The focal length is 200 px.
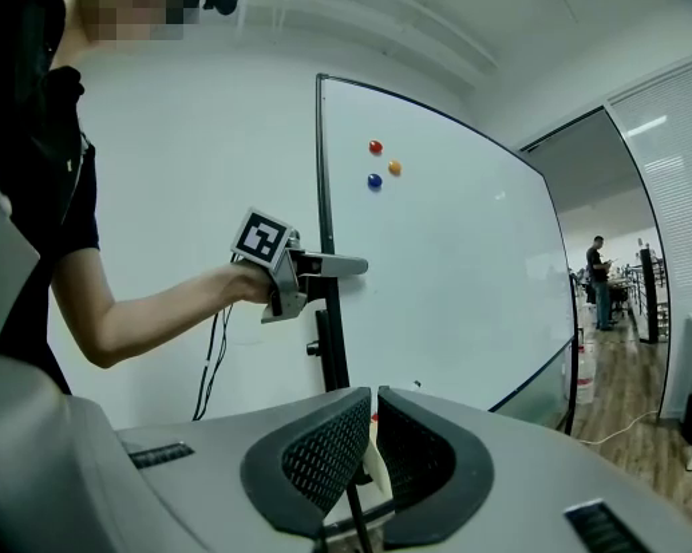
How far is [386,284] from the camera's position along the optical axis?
35.7 centimetres

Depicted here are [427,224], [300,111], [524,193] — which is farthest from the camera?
[300,111]

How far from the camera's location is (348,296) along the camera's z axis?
0.331m

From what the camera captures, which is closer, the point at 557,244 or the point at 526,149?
the point at 557,244

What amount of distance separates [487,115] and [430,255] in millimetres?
2201

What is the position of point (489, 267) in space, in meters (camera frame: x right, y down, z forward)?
(0.369, -0.027, 0.446)

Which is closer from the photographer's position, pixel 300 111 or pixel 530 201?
pixel 530 201

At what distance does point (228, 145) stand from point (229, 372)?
3.044 feet

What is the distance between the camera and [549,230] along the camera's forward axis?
0.604m

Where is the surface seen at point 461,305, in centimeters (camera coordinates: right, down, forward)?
(25.4, 6.6, 40.1)

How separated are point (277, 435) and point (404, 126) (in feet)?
1.970

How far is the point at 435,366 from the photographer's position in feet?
1.177

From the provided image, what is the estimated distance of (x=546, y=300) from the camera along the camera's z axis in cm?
52.5

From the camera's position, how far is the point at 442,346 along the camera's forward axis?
37.2 centimetres

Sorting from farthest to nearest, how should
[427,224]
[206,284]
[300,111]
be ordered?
[300,111], [427,224], [206,284]

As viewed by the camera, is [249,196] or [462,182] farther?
[249,196]

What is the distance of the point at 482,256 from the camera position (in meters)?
0.443

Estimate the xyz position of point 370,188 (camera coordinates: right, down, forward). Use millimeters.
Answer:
(44, -173, 375)

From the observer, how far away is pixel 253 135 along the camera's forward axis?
2.661ft

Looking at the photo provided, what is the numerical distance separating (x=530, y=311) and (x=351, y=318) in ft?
1.966

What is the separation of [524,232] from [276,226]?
2.450 ft

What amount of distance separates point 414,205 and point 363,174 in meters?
0.124

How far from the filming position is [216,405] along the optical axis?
0.594 m
